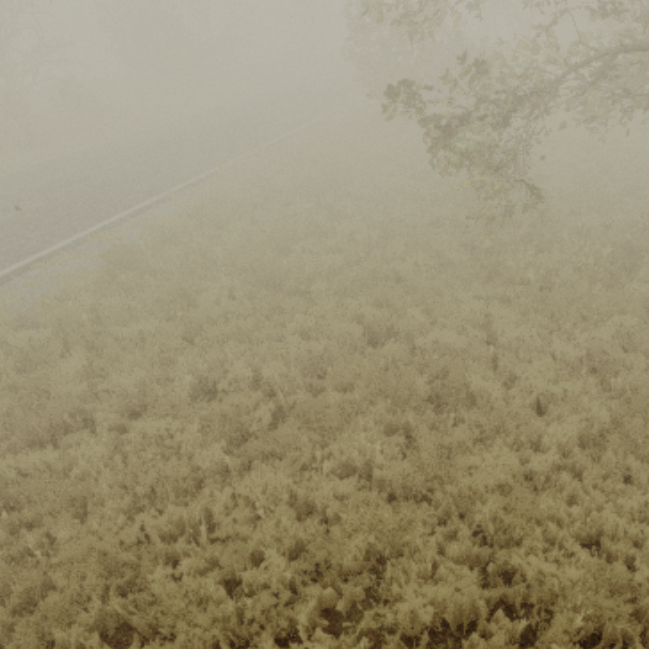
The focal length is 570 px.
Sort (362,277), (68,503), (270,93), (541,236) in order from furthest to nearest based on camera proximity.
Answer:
(270,93) → (541,236) → (362,277) → (68,503)

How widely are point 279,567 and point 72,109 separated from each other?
101 ft

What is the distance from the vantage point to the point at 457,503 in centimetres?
643

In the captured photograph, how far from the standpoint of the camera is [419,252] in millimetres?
11777

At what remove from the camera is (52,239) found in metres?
15.5

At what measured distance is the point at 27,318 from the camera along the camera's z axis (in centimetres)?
1137

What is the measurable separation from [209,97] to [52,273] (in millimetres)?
26764

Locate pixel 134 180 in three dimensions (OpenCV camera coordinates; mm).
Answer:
(-5797, -4510, 19800)

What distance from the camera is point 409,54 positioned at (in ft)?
79.4

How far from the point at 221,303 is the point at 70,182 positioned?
11142 millimetres

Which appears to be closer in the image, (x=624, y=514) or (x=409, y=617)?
(x=409, y=617)

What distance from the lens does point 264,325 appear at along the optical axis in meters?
10.7

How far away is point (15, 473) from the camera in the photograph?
7.47 meters

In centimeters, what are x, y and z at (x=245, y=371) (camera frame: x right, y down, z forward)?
(-109, 71, 872)

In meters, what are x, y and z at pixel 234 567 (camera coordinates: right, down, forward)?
(-0.89, 2.54, 6.03)

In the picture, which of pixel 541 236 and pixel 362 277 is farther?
pixel 541 236

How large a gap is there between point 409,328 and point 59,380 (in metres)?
5.37

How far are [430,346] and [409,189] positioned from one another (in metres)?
8.70

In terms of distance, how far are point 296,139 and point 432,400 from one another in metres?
19.0

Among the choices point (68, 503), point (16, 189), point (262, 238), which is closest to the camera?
point (68, 503)

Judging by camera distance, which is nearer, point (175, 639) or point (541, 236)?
point (175, 639)

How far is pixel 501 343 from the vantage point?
8722 millimetres

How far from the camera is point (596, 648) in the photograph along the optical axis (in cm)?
460
